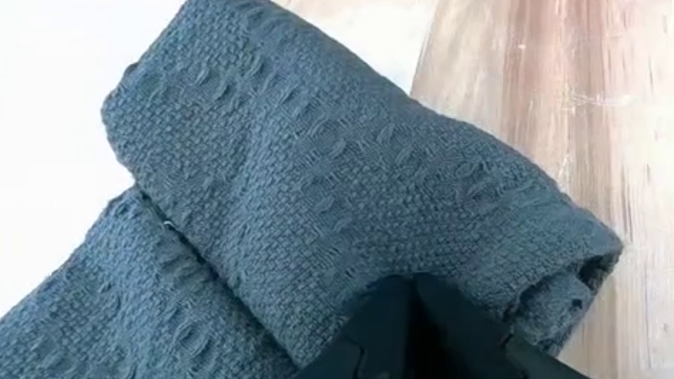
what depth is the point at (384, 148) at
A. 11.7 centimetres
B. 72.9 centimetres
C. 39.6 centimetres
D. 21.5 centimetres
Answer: A. 11.7 centimetres
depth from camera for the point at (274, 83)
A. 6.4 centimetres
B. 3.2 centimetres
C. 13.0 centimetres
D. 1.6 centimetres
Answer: C. 13.0 centimetres
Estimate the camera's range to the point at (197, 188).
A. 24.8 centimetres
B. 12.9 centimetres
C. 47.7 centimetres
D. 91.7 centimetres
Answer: B. 12.9 centimetres
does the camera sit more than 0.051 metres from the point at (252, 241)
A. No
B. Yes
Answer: B. Yes
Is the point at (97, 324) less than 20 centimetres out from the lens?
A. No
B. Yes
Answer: B. Yes
